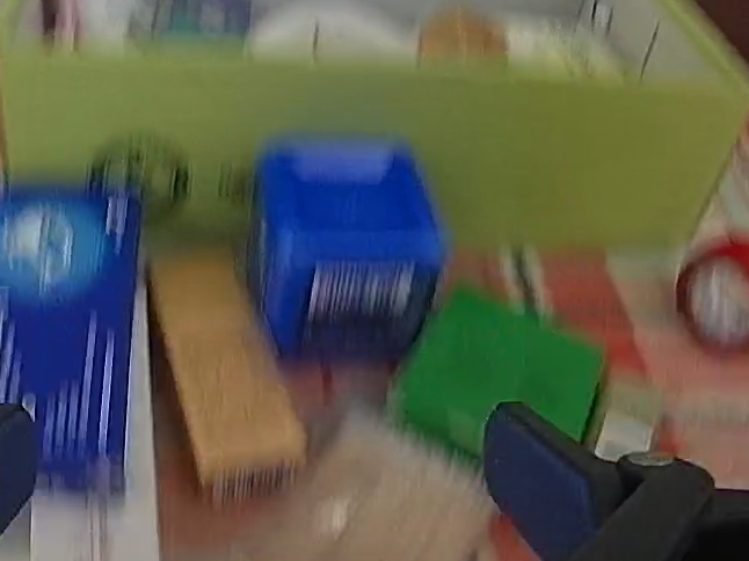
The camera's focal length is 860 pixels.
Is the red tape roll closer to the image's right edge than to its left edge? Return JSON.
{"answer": "yes"}
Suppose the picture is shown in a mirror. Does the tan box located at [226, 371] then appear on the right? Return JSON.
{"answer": "yes"}
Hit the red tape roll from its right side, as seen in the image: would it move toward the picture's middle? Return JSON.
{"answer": "yes"}
